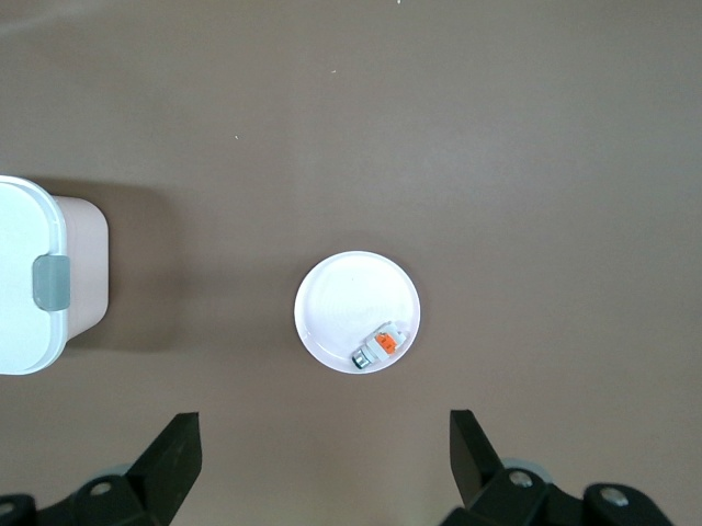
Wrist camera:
the grey latch measured length: 63 millimetres
the grey latch camera range: 477 millimetres
